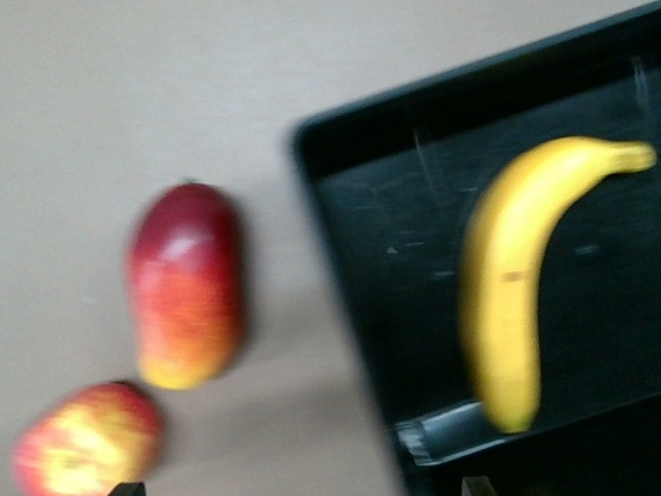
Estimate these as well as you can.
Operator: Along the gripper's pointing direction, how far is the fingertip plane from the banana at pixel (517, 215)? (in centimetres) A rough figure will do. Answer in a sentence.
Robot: The forward distance from the fingertips along the gripper's pointing direction to the banana at pixel (517, 215) is 14 centimetres.
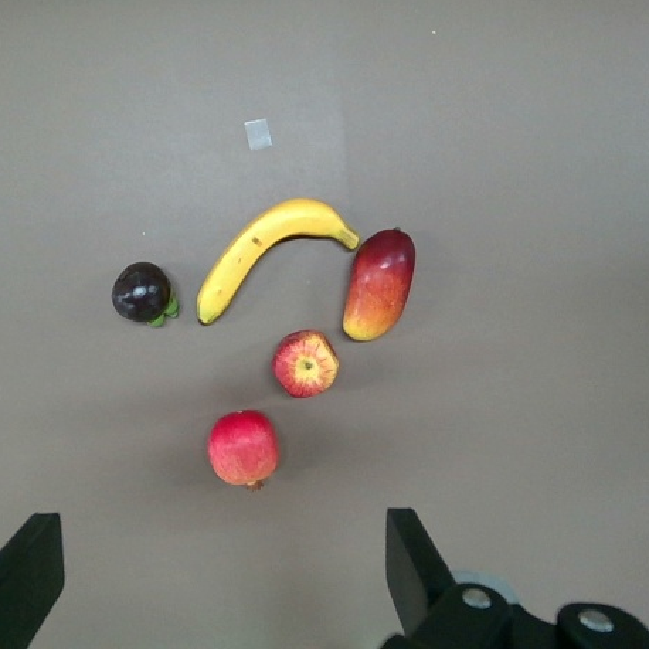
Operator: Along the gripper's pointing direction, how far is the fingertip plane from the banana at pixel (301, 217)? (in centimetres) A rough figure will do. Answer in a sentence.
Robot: The forward distance from the fingertips along the gripper's pointing direction to the banana at pixel (301, 217) is 42 centimetres.
